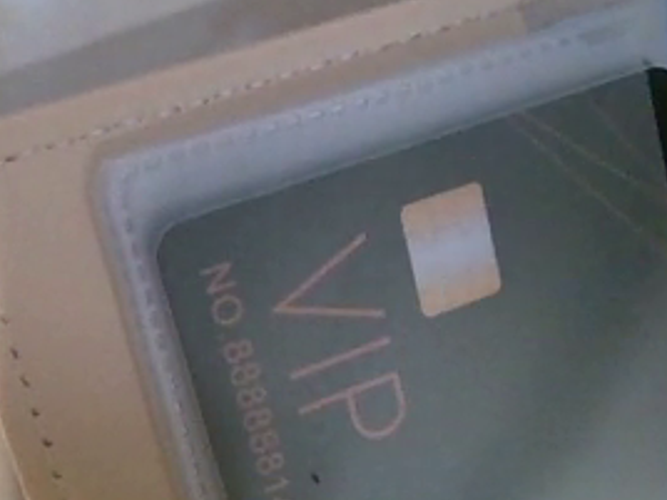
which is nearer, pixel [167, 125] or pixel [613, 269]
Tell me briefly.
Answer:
Pixel [167, 125] sits closer.
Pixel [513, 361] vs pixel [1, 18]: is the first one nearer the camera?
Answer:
Nope
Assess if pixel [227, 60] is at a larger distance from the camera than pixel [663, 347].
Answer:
Nope
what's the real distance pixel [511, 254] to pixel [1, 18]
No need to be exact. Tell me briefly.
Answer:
Just about 56 mm.
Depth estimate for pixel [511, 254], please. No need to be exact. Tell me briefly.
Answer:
Approximately 105 mm.
